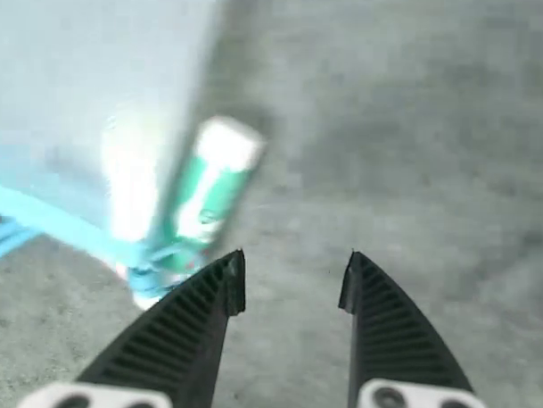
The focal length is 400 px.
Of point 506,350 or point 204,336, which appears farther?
point 506,350

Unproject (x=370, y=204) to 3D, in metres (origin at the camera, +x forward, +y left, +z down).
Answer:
(0.165, -0.041, 0.000)

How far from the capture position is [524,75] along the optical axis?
0.479ft

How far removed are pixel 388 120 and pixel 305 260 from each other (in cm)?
6.8

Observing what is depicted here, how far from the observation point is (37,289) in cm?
18.5

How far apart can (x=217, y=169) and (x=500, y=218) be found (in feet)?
0.386

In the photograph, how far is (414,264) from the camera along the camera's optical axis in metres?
0.173

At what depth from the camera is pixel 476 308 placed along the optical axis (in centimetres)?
17.9

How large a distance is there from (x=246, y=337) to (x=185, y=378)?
11.1 cm

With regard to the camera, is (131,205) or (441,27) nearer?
(441,27)

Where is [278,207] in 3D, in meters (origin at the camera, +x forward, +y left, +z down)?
(0.167, -0.003, 0.001)

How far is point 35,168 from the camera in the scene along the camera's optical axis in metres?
0.164

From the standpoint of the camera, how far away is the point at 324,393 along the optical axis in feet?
0.655

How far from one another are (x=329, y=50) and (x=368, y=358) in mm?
107

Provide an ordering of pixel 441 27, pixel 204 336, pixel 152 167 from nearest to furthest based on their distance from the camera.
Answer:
pixel 204 336
pixel 441 27
pixel 152 167

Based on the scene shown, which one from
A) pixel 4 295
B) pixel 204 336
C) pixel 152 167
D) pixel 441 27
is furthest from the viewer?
pixel 4 295

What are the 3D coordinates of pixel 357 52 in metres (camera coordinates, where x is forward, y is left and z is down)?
(0.145, -0.031, -0.055)

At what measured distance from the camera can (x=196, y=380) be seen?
8.4 centimetres

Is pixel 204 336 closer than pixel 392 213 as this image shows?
Yes

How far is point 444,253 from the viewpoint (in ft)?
0.561

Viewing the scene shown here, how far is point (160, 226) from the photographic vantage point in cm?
16.1

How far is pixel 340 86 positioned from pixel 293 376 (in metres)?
0.137
